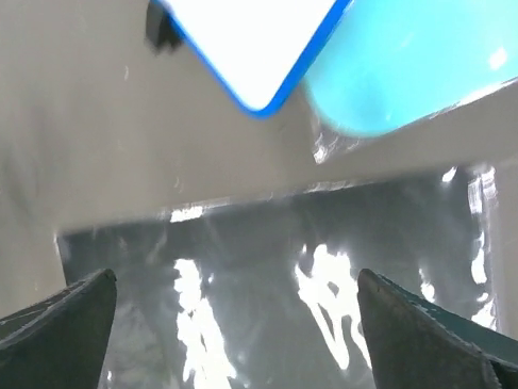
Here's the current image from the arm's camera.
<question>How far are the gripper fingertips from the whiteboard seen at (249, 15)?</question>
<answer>12.9 cm</answer>
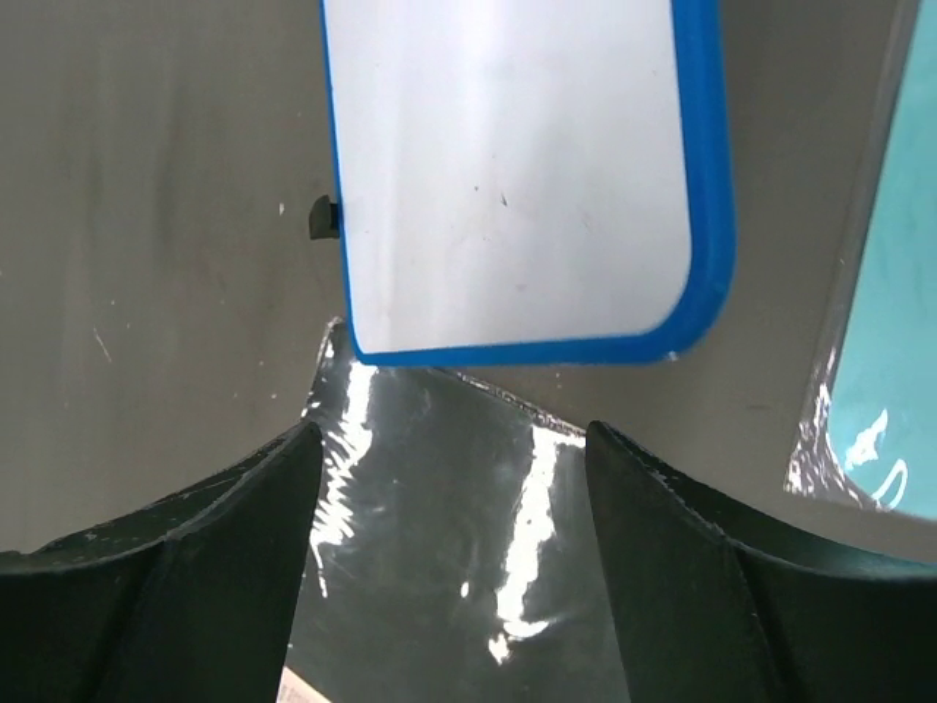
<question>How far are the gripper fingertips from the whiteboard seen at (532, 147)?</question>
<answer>7.3 cm</answer>
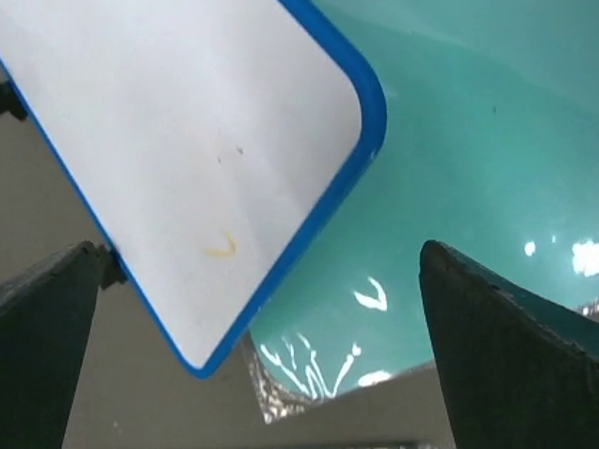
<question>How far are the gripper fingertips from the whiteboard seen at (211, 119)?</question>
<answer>7.8 cm</answer>
